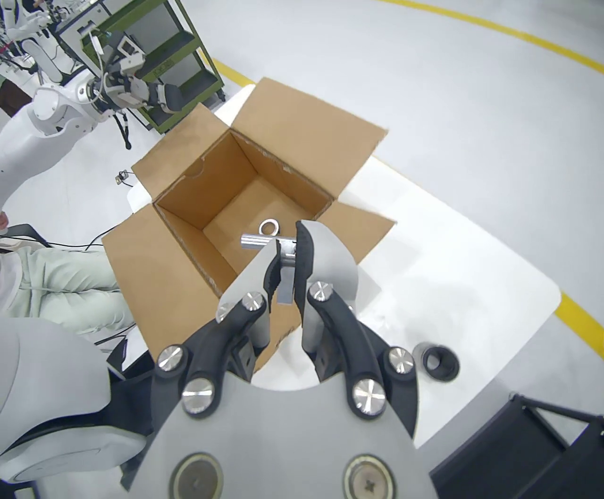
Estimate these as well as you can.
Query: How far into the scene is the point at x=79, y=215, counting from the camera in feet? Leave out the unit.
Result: 5.8
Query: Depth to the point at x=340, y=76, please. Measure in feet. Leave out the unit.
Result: 5.1
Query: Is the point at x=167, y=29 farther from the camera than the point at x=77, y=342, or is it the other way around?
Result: point at x=167, y=29
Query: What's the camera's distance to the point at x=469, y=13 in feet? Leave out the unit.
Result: 4.7
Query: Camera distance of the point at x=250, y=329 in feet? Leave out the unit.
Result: 0.3
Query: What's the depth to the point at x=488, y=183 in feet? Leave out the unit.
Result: 3.3
